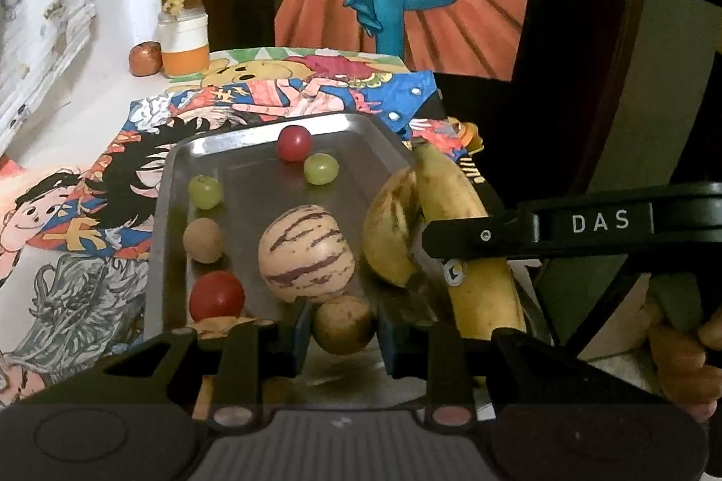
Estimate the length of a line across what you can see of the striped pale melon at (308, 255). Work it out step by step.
Real size: about 4.5 cm
Opposite edges: (263, 278), (344, 238)
Apparent size = sqrt((344 - 263)^2 + (278 - 238)^2) = 90 px
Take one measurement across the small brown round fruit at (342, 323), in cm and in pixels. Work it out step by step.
Real size: about 2.3 cm
Opposite edges: (341, 355), (344, 294)
Apparent size = sqrt((344 - 341)^2 + (355 - 294)^2) = 61 px
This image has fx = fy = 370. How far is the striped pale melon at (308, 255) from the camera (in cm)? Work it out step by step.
Depth = focal length * real size / apparent size = 370 * 4.5 / 90 = 18.5 cm
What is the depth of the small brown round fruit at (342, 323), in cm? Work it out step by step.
Depth = focal length * real size / apparent size = 370 * 2.3 / 61 = 14.0 cm
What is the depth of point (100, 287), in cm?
19.8
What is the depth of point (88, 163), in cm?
31.9
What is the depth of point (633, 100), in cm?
56.3
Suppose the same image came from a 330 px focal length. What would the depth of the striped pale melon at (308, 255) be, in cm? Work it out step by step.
Depth = focal length * real size / apparent size = 330 * 4.5 / 90 = 16.5 cm
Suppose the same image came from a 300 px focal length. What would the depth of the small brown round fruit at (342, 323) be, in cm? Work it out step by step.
Depth = focal length * real size / apparent size = 300 * 2.3 / 61 = 11.3 cm
